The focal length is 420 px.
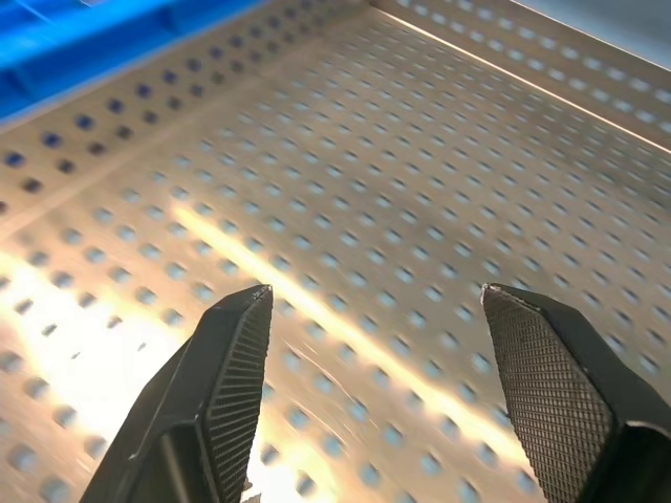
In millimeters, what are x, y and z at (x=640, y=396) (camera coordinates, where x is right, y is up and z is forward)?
(47, -22, 61)

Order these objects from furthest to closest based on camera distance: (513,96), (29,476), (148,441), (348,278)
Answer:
(513,96), (348,278), (29,476), (148,441)

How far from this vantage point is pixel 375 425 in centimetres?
18.4

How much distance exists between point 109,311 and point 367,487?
14.3cm

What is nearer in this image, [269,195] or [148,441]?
[148,441]

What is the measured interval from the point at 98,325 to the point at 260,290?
13.4cm

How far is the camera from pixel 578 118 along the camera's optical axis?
13.02 inches

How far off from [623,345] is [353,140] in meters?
0.203

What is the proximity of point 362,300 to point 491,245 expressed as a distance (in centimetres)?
9.3

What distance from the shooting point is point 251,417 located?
0.257ft

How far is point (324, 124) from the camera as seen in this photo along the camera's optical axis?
29.0 centimetres

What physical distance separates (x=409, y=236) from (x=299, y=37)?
194mm

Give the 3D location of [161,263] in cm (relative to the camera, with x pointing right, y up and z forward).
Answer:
(-8.8, -0.8, 21.6)

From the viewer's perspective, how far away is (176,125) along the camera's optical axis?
0.858 feet

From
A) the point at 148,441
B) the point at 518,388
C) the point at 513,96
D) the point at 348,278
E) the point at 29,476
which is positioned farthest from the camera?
the point at 513,96

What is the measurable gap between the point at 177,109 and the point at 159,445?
0.827 feet

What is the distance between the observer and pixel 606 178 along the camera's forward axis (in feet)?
0.978

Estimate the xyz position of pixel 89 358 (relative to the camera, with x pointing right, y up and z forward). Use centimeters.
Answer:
(-10.9, -5.0, 18.6)

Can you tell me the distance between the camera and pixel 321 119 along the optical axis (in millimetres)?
291

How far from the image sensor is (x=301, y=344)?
0.202 metres

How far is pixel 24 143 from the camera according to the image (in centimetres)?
22.6

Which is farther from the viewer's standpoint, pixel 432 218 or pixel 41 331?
pixel 432 218

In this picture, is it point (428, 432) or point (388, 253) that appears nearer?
point (428, 432)
